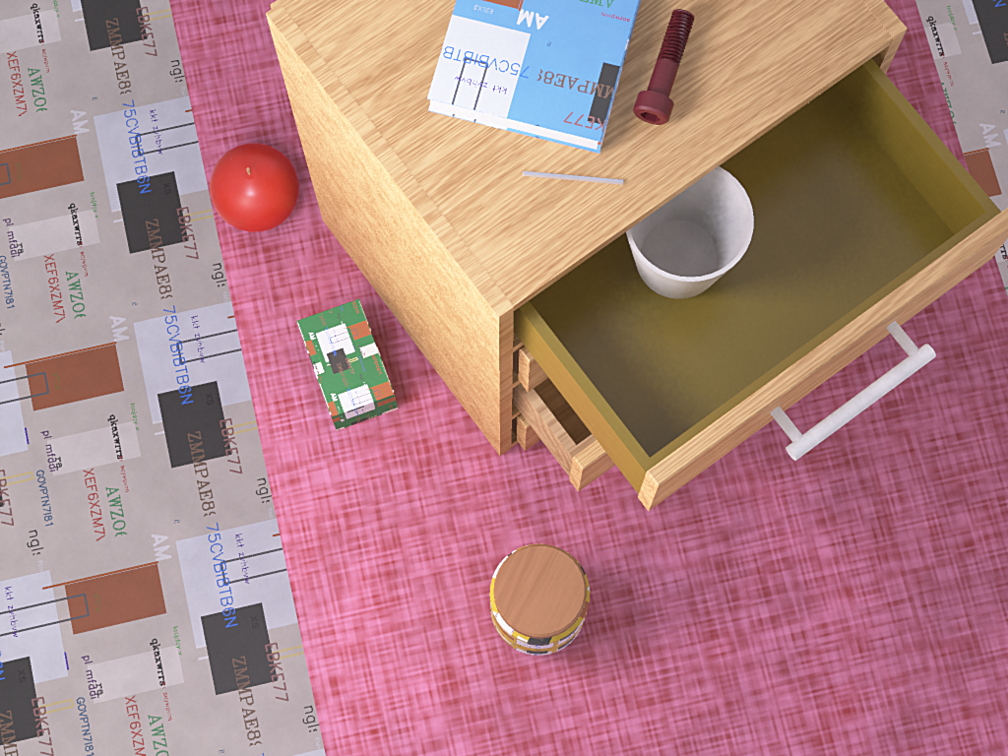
**Question:** If I'm looking through this camera, how far away is the box near (347, 364)?
**Answer:** 1.64 m

**Question:** What's the distance from my viewpoint to the jar near (538, 598)?
**Answer:** 1.53 m

**Question:** Pick the farther one: pixel (536, 613) or the bolt near (664, 71).
**Answer:** Pixel (536, 613)

**Question:** ok so pixel (578, 324) and pixel (473, 694), which one is further away from the camera in this shot
**Answer:** Pixel (473, 694)

**Question:** Looking at this photo, what's the depth of pixel (146, 619)?
**Answer:** 2.37 m

**Question:** Compute the depth of pixel (858, 347) in camera coordinates.
**Answer:** 1.31 m

**Question:** The box near (347, 364) and the jar near (538, 598): distance?
**Answer:** 0.26 m

**Question:** Checking: how far is pixel (494, 427) from my camera right now?
**Answer:** 1.59 m

